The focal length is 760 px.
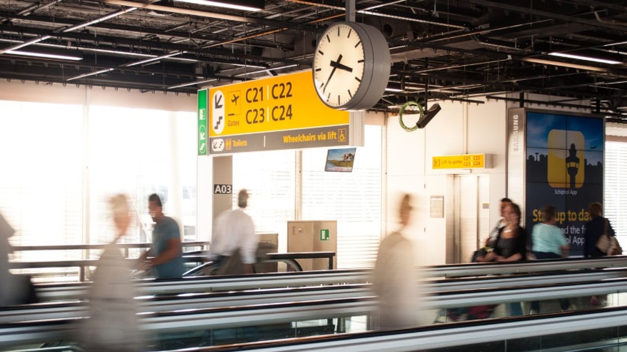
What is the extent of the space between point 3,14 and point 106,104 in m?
5.32

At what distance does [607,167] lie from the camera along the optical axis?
23.4 metres

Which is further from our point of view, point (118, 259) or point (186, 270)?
point (186, 270)

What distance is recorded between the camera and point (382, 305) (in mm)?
5234

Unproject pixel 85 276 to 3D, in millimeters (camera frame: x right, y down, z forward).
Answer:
(-3414, 1504, 11367)

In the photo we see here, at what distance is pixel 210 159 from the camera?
17.1 m

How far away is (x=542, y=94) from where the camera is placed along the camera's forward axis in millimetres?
18250

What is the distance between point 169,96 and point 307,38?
535cm

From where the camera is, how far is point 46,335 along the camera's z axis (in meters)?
4.64

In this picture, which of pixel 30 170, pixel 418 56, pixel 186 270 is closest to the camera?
pixel 186 270

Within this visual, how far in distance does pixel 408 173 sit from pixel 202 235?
19.8 feet

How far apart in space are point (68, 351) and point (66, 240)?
11917 mm

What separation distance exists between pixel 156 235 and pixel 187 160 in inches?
412

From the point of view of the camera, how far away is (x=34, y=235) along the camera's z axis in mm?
15859

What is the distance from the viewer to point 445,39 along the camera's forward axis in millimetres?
11758

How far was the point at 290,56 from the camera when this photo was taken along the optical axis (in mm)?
13500

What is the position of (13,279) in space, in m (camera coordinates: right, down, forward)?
(-2.13, 0.74, 5.39)

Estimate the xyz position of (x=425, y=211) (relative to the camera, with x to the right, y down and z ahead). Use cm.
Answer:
(291, 94, 1975)

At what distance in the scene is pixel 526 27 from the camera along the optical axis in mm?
11039

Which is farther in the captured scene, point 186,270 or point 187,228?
point 187,228

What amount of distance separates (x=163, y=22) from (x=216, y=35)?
986mm

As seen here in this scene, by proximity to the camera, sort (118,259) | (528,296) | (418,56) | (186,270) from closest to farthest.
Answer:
(118,259)
(528,296)
(186,270)
(418,56)

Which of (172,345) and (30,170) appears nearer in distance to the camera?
(172,345)
